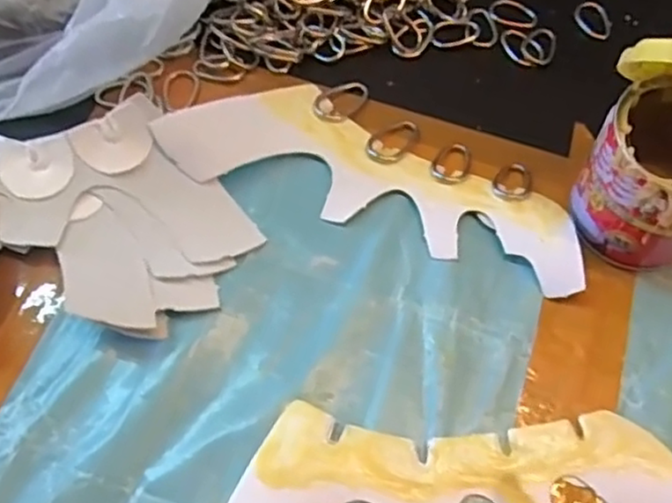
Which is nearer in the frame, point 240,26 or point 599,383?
point 599,383

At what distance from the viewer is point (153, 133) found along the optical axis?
33.4 centimetres

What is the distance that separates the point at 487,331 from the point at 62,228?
206 mm

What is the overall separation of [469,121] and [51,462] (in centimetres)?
26.1

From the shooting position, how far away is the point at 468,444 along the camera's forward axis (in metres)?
0.288

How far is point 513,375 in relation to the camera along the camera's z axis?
0.303 metres

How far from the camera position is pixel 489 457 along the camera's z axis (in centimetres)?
28.5

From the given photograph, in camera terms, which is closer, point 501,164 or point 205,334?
point 205,334

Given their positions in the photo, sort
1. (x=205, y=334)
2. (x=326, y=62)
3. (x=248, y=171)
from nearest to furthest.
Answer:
(x=205, y=334)
(x=248, y=171)
(x=326, y=62)

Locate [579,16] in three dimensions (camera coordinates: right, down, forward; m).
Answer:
(0.146, -0.141, 0.392)

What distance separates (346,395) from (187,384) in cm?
7.0

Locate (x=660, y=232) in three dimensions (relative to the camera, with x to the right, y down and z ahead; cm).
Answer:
(14.1, -0.8, 28.6)

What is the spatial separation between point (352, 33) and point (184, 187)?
13.5 cm

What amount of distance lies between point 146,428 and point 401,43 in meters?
0.245

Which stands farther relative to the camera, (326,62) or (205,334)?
(326,62)

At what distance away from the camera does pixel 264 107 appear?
0.357 m

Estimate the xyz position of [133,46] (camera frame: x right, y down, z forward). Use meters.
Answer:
(-0.102, -0.104, 0.348)

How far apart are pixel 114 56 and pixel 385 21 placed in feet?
0.490

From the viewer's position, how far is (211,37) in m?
0.386

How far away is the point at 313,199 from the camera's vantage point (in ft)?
1.130

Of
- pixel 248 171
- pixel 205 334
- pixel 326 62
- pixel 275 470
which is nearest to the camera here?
pixel 275 470

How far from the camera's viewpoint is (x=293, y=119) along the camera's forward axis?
35.9 cm

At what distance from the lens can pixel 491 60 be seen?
0.385 metres
